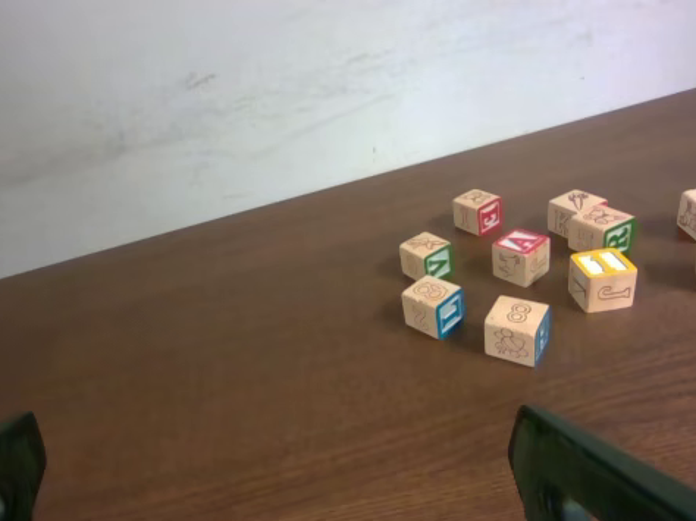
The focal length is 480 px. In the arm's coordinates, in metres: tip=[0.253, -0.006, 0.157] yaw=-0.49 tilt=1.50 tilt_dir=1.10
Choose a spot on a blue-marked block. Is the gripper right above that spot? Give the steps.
Blue-marked block: pixel (517, 330)
Where the gripper would land: below the image
Error right in the image ≈ 0.115 m
Error up in the image ≈ 0.167 m
Image right, in the arm's axes = (cos(yaw), sin(yaw)) = (cos(-0.49), sin(-0.49)) = (0.882, -0.471)
Image up, in the arm's axes = (-sin(yaw), cos(yaw)) = (0.471, 0.882)
Move = error right × image right + error up × image up = 0.115 × (0.882, -0.471) + 0.167 × (0.471, 0.882) = (0.180, 0.093) m
Goal = tip + move = (0.253, -0.006) + (0.180, 0.093) = (0.433, 0.087) m
Length of the move = √(0.180² + 0.093²) = 0.203 m
Lined up (within 0.02 m)? 0.203 ≥ 0.02, so no
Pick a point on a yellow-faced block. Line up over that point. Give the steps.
Yellow-faced block: pixel (602, 279)
Where the gripper would land: below the image
Error right in the image ≈ 0.184 m
Error up in the image ≈ 0.200 m
Image right, in the arm's axes = (cos(yaw), sin(yaw)) = (cos(-0.49), sin(-0.49)) = (0.882, -0.471)
Image up, in the arm's axes = (-sin(yaw), cos(yaw)) = (0.471, 0.882)
Move = error right × image right + error up × image up = 0.184 × (0.882, -0.471) + 0.200 × (0.471, 0.882) = (0.256, 0.090) m
Goal = tip + move = (0.253, -0.006) + (0.256, 0.090) = (0.509, 0.084) m
Length of the move = √(0.256² + 0.090²) = 0.271 m
Lined up before the move (within 0.02 m)? 0.271 ≥ 0.02, so no
